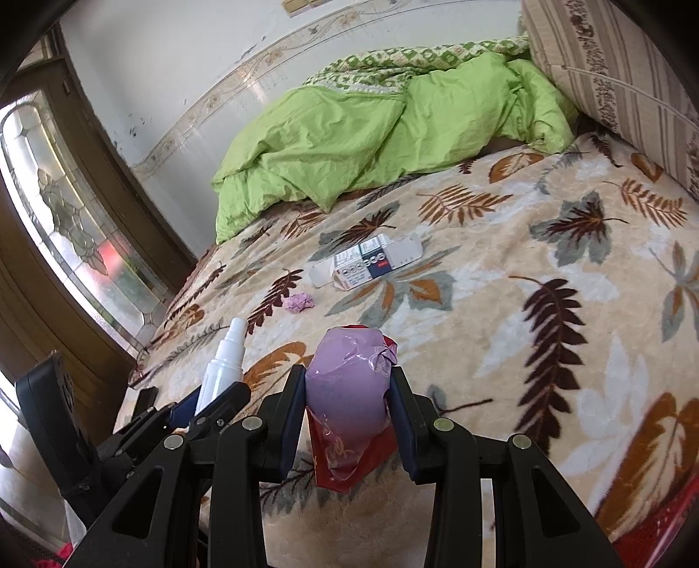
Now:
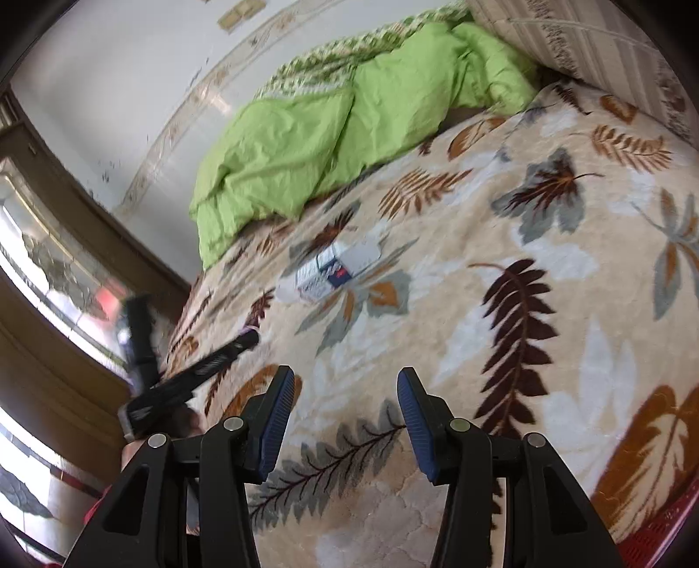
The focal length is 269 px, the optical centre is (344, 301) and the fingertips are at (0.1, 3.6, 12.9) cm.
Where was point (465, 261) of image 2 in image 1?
[506, 272]
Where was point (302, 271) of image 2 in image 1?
[342, 256]
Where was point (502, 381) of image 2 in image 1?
[543, 375]
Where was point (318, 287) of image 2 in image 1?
[357, 274]
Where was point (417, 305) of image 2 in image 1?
[461, 303]
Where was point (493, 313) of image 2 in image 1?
[532, 319]
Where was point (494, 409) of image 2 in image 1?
[536, 398]
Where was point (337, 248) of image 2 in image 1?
[383, 240]
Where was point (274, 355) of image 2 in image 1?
[300, 334]
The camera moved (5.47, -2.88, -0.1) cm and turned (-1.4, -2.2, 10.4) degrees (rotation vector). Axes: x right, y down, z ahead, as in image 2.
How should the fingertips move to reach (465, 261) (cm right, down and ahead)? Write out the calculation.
Same point in image 1: (506, 272)
Lens distortion: too large to triangulate
Depth ≈ 23.5 cm
Right of the camera ≈ 11.5 cm
Down from the camera ≈ -3.8 cm
From the fingertips = (right, down, depth) - fingertips = (11.5, -3.8, 23.5) - (0.1, 3.6, 12.9) = (11.4, -7.4, 10.6) cm
Between the fingers? no
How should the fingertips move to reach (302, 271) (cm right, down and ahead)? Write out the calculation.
Same point in image 1: (342, 256)
Lens distortion: small
Corrected for the turn = (342, 256) rotated by (1.4, 2.2, -10.4) degrees = (344, 249)
Parallax in x = 344 - 302 = 42 px
Pixels from centre = 344 - 344 = 0 px
Depth = (focal length × move right - pixels from centre × move ahead) / parallax = (269 × 5.47 - 0 × (-0.1)) / 42 = (1471.43 - 0) / 42 = 1471.43 / 42 = 35.0 cm
Right of the camera = (x - centre x) × depth / focal length = (302 - 344) × 35.0 / 269 = -5.5 cm
Down from the camera = (y - centre y) × depth / focal length = (271 - 301) × 35.0 / 269 = -3.9 cm
From the fingertips = (right, down, depth) - fingertips = (-5.5, -3.9, 35.0) - (0.1, 3.6, 12.9) = (-5.6, -7.5, 22.1) cm
Between the fingers? no
